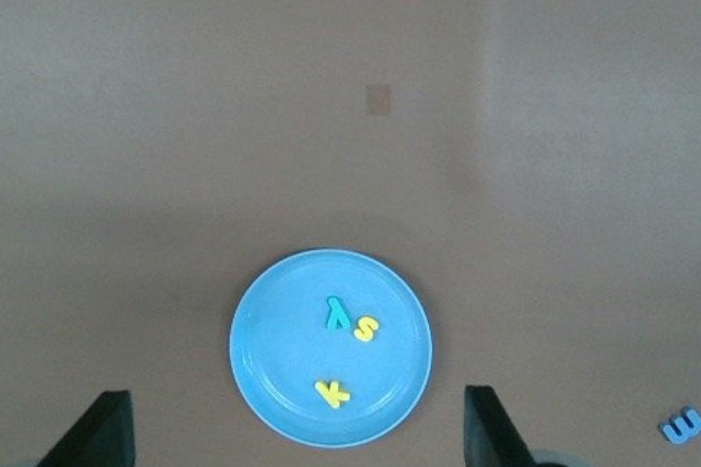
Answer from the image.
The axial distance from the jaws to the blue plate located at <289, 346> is 15 in.
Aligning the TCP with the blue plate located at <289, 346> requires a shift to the left.
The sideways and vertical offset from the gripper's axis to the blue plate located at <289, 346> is 1 in to the left and 5 in down.
